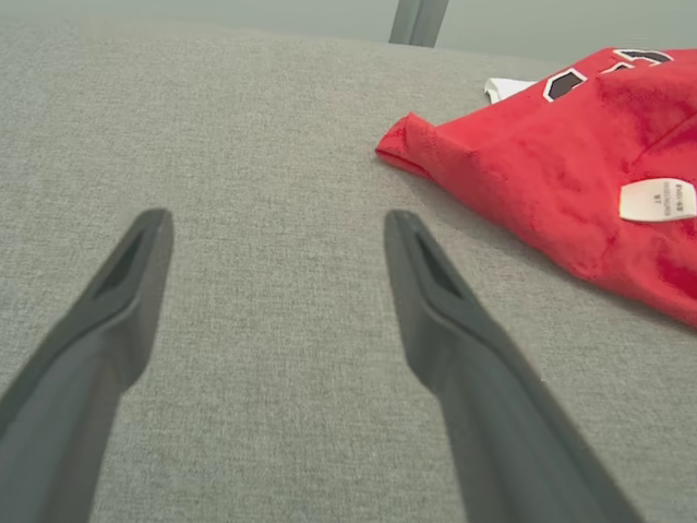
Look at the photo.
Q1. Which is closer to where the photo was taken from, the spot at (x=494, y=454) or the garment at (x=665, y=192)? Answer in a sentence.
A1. The nearer to the camera, of the spot at (x=494, y=454) and the garment at (x=665, y=192), is the spot at (x=494, y=454).

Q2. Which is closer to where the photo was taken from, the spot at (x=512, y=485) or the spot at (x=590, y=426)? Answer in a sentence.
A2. The nearer to the camera, of the spot at (x=512, y=485) and the spot at (x=590, y=426), is the spot at (x=512, y=485).

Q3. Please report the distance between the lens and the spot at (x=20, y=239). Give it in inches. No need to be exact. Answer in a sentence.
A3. From where the picture was taken, the spot at (x=20, y=239) is about 9 in away.

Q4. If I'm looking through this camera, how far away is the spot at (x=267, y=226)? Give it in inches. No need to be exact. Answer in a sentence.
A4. The z-distance from the camera to the spot at (x=267, y=226) is 10 in.

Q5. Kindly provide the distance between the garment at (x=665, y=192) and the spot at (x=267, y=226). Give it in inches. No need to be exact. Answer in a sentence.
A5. The distance from the garment at (x=665, y=192) to the spot at (x=267, y=226) is 7 in.

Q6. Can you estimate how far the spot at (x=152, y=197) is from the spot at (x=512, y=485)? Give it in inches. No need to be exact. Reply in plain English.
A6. Straight-line distance, the spot at (x=512, y=485) to the spot at (x=152, y=197): 9 in.

